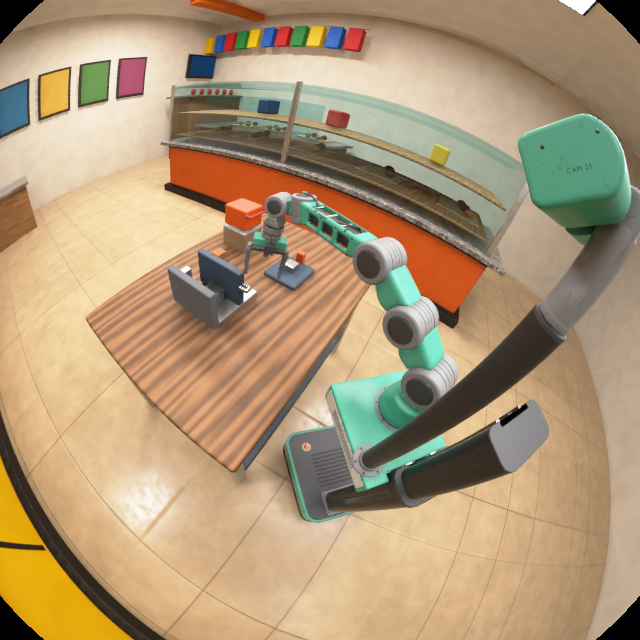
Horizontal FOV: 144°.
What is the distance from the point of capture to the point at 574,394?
7.797 ft

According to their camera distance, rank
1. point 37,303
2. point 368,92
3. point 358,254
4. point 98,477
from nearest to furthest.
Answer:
point 358,254
point 98,477
point 37,303
point 368,92

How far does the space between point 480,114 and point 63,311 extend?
663.9 centimetres

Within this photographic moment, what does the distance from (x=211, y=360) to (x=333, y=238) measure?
0.566m

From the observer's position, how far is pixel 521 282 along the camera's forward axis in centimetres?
430.6

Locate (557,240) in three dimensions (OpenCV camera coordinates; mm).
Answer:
(4793, -1604, 3366)

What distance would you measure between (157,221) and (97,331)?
283.0 cm

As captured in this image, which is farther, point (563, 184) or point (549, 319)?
point (549, 319)

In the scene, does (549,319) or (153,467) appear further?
(153,467)

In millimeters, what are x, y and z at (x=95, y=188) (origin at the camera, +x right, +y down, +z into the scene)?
(-4746, -2780, 3366)

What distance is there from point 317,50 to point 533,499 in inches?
311.64

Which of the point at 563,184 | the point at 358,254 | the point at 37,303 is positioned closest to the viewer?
the point at 563,184

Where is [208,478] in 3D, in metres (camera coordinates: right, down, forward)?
(-0.650, 0.924, 1.186)

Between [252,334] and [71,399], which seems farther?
[71,399]

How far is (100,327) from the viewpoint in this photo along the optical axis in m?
0.756

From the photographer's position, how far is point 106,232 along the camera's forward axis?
2.456m

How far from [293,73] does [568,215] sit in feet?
21.808

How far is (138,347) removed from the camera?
759mm

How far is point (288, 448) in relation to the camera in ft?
3.979

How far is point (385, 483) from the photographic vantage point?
56.8 cm

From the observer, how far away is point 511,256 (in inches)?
163.69

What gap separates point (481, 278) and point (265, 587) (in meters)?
4.801

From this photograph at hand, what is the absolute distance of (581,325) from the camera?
3676mm
